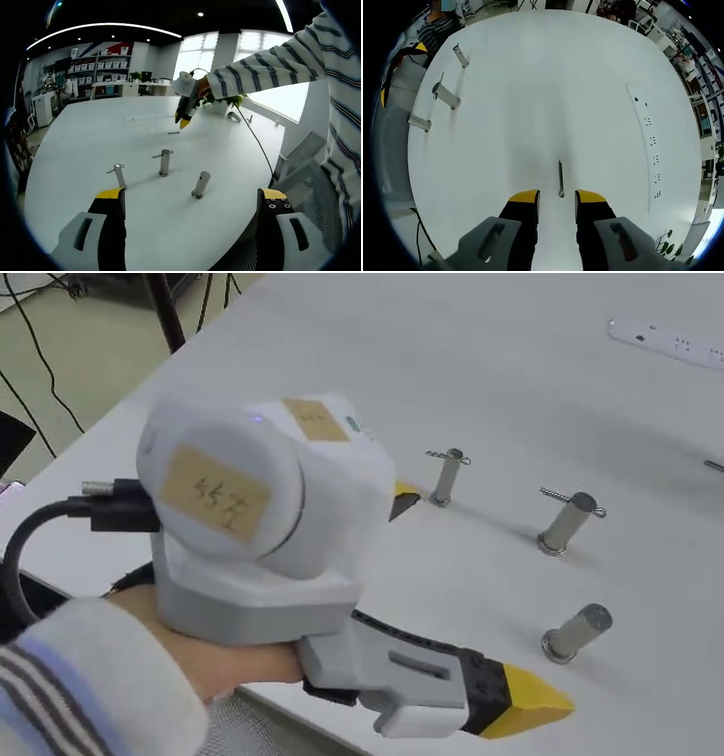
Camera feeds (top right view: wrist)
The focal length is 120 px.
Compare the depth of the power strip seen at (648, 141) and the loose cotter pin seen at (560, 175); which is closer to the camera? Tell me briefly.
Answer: Looks like the loose cotter pin.
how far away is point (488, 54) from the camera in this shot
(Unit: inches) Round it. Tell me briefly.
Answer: That's 7 in.
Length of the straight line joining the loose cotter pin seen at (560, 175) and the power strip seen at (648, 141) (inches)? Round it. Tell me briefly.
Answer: Best guess: 7 in.
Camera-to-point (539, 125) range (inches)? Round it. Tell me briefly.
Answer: The depth is 7 in.
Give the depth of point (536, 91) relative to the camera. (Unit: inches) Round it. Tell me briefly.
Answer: It's about 7 in away.
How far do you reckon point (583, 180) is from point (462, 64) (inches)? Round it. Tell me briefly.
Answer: approx 13 in
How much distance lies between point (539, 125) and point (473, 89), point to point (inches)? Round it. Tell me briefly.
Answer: I get 6 in.
